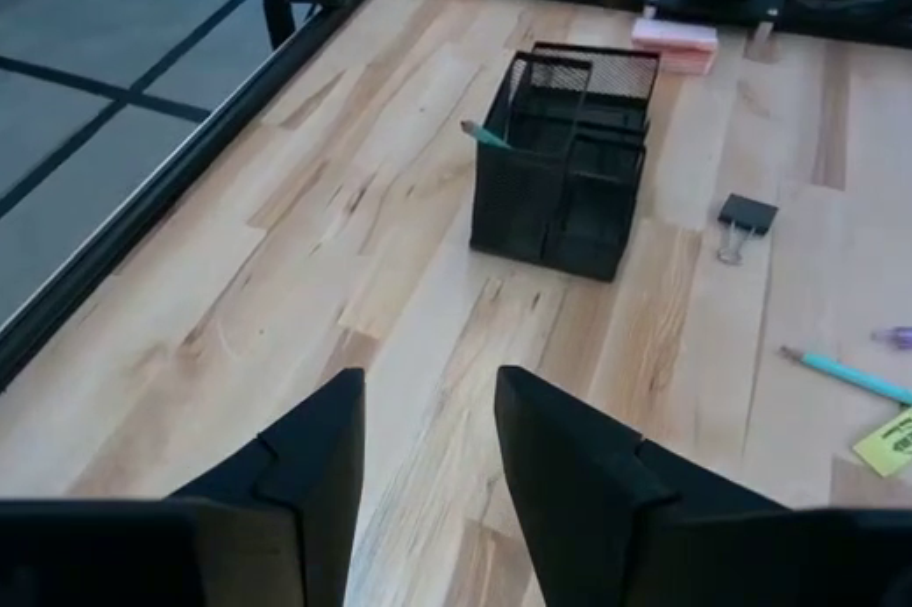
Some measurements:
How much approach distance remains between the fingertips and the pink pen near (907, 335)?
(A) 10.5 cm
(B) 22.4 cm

B

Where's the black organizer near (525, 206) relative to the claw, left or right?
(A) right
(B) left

A

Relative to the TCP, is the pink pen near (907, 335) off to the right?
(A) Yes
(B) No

A

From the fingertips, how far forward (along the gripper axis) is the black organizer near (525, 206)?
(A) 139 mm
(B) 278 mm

B

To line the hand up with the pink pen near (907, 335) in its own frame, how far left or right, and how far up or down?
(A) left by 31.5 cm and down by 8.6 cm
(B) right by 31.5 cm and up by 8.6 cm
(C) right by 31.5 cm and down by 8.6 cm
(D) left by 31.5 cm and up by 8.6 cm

C

